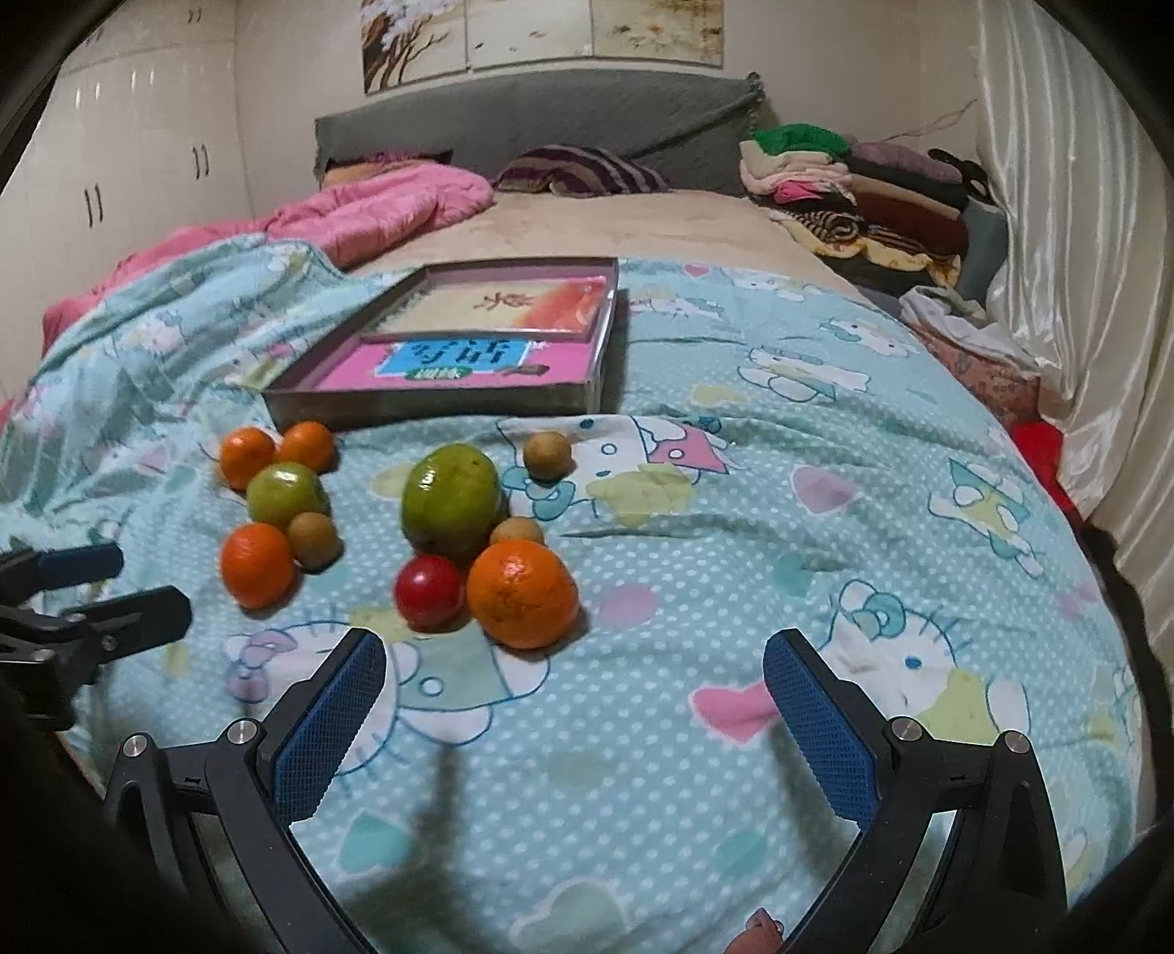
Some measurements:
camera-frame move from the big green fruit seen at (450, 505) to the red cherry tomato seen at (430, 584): 0 centimetres left, 3 centimetres down and 1 centimetre back
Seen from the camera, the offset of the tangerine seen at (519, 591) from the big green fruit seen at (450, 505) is 3 centimetres right, 3 centimetres down and 3 centimetres back.
